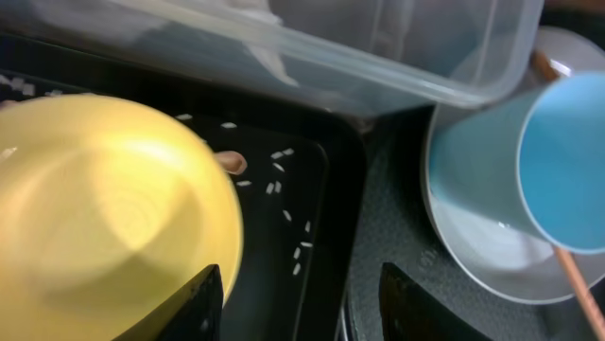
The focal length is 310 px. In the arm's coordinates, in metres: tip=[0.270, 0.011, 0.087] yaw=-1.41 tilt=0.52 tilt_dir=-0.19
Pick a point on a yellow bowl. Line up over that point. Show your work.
Yellow bowl: at (120, 216)
Where the gripper would land: (270, 230)
Error right in the picture ≈ -0.085 m
Error up in the picture ≈ 0.010 m
Picture right, in the arm's axes = (cos(yaw), sin(yaw)) = (cos(-1.41), sin(-1.41)) = (0.160, -0.987)
Picture up, in the arm's axes = (-sin(yaw), cos(yaw)) = (0.987, 0.160)
Move = error right * picture right + error up * picture up = -0.085 * (0.160, -0.987) + 0.010 * (0.987, 0.160) = (-0.004, 0.085) m
Target = tip + move = (0.270, 0.011) + (-0.004, 0.085) = (0.266, 0.096) m
Length of the move = sqrt((-0.004)^2 + 0.085^2) = 0.085 m
Lined up already (within 0.02 m)? 0.085 >= 0.02, so no
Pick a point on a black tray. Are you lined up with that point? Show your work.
Black tray: at (282, 307)
Where the gripper would land: (270, 230)
Error right in the picture ≈ 0.008 m
Error up in the picture ≈ -0.049 m
Picture right, in the arm's axes = (cos(yaw), sin(yaw)) = (cos(-1.41), sin(-1.41)) = (0.160, -0.987)
Picture up, in the arm's axes = (-sin(yaw), cos(yaw)) = (0.987, 0.160)
Move = error right * picture right + error up * picture up = 0.008 * (0.160, -0.987) + (-0.049) * (0.987, 0.160) = (-0.047, -0.016) m
Target = tip + move = (0.270, 0.011) + (-0.047, -0.016) = (0.223, -0.005) m
Length of the move = sqrt((-0.047)^2 + (-0.016)^2) = 0.050 m
Lined up (within 0.02 m)? 0.050 >= 0.02, so no
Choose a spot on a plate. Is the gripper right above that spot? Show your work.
Plate: at (507, 260)
Where the gripper would land: (270, 230)
Error right in the picture ≈ 0.173 m
Error up in the picture ≈ -0.025 m
Picture right, in the arm's axes = (cos(yaw), sin(yaw)) = (cos(-1.41), sin(-1.41)) = (0.160, -0.987)
Picture up, in the arm's axes = (-sin(yaw), cos(yaw)) = (0.987, 0.160)
Move = error right * picture right + error up * picture up = 0.173 * (0.160, -0.987) + (-0.025) * (0.987, 0.160) = (0.003, -0.175) m
Target = tip + move = (0.270, 0.011) + (0.003, -0.175) = (0.273, -0.164) m
Length of the move = sqrt(0.003^2 + (-0.175)^2) = 0.175 m
Lined up (within 0.02 m)? 0.175 >= 0.02, so no
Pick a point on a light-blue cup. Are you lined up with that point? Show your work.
Light-blue cup: at (517, 166)
Where the gripper would land: (270, 230)
Error right in the picture ≈ 0.094 m
Error up in the picture ≈ 0.038 m
Picture right, in the arm's axes = (cos(yaw), sin(yaw)) = (cos(-1.41), sin(-1.41)) = (0.160, -0.987)
Picture up, in the arm's axes = (-sin(yaw), cos(yaw)) = (0.987, 0.160)
Move = error right * picture right + error up * picture up = 0.094 * (0.160, -0.987) + 0.038 * (0.987, 0.160) = (0.053, -0.087) m
Target = tip + move = (0.270, 0.011) + (0.053, -0.087) = (0.323, -0.076) m
Length of the move = sqrt(0.053^2 + (-0.087)^2) = 0.102 m
Lined up (within 0.02 m)? 0.102 >= 0.02, so no
